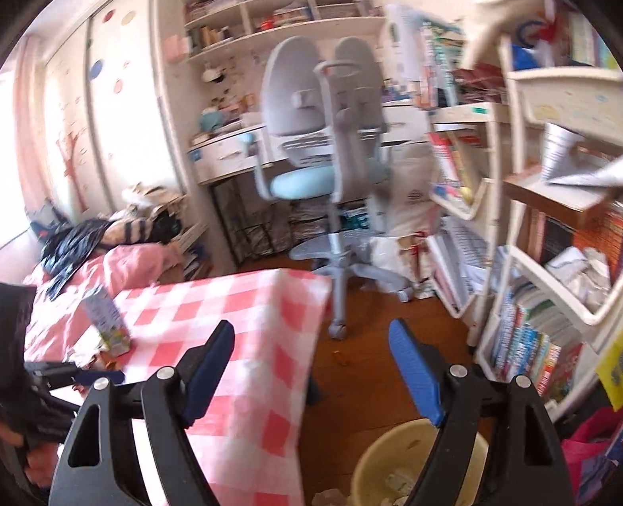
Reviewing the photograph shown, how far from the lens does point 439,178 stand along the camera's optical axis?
0.689 metres

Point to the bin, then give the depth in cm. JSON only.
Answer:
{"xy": [375, 463], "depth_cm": 26.9}

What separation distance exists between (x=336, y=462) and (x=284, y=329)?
42.0 cm

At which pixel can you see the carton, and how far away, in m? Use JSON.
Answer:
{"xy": [107, 320], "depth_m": 0.302}

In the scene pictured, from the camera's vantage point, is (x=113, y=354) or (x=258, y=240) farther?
(x=258, y=240)

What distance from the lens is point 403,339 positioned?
9.5 centimetres

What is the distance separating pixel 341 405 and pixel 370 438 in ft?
0.454

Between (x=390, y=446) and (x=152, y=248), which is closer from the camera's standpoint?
(x=390, y=446)

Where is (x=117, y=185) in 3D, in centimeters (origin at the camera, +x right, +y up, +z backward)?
(-120.2, 42.8, -112.3)

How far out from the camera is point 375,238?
94.4cm

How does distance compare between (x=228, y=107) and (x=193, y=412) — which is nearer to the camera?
(x=193, y=412)

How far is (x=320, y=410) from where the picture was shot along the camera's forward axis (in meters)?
0.594

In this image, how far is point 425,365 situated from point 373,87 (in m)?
0.700

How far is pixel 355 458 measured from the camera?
43.9 centimetres

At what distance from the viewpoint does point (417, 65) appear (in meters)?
0.523

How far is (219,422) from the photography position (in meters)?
0.200

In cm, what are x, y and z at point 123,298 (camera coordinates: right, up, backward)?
(-50.9, -11.9, -51.1)

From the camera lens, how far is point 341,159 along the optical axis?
601mm

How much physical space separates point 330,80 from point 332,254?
2.226 feet
